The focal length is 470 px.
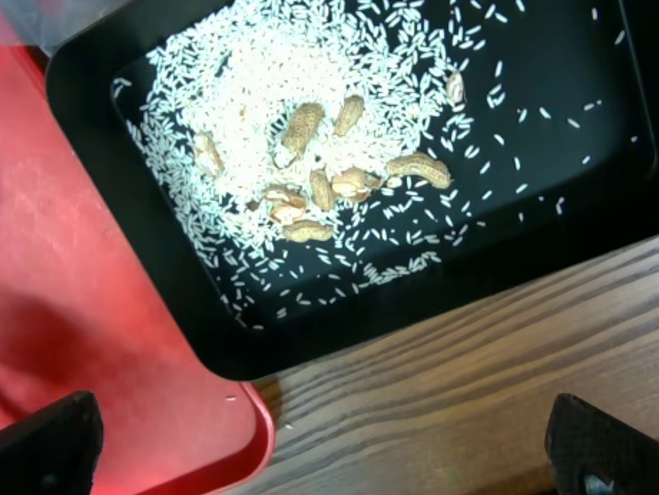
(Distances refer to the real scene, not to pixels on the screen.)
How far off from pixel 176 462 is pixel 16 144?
229mm

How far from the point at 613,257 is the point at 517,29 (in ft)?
0.435

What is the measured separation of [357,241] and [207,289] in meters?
0.091

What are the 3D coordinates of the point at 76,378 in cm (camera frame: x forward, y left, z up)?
(30.5, 16.8, -8.7)

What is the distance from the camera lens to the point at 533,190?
0.800ft

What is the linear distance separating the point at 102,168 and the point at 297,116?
10.0 cm

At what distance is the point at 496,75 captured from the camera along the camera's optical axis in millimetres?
226

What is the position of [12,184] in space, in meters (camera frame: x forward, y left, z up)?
(0.264, 0.183, 0.037)

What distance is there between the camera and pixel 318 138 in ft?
0.786

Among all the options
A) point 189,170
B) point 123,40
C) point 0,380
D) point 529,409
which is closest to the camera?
point 123,40

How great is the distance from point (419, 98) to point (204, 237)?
0.139m

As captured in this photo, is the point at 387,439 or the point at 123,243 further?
the point at 387,439

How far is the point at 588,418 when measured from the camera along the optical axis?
8.2 cm

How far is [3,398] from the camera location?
0.316 metres

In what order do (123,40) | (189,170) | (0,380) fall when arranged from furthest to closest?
1. (0,380)
2. (189,170)
3. (123,40)

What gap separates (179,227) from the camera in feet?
0.863

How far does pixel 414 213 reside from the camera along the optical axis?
252 millimetres

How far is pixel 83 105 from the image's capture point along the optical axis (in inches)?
8.78

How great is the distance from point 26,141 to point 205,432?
0.210 m

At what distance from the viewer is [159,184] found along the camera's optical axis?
0.841 ft

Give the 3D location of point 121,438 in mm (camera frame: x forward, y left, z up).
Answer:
(319, 144, -132)

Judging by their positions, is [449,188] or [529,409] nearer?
[449,188]

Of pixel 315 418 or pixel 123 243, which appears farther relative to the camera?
pixel 315 418
